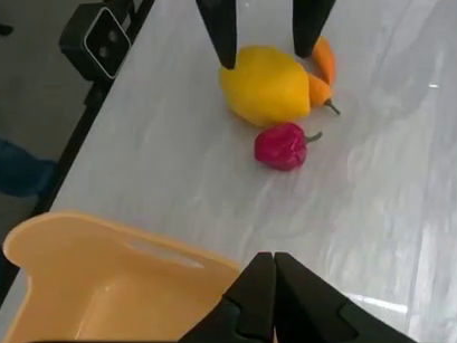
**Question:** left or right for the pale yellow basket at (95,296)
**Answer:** With respect to the fingers, the pale yellow basket at (95,296) is located on the left.

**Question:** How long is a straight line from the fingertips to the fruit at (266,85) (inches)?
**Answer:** The separation between the fingertips and the fruit at (266,85) measures 6.1 inches.

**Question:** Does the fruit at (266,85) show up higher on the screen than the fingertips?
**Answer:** Yes.

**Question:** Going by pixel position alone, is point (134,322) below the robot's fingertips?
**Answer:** Yes.

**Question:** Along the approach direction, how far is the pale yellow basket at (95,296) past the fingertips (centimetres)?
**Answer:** Looking down the gripper's axis, the fingertips are behind the pale yellow basket at (95,296) by 10.7 centimetres.

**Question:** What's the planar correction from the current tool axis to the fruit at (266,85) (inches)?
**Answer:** The in-plane displacement from the gripper axis to the fruit at (266,85) amounts to 0.2 inches right and 1.8 inches up.

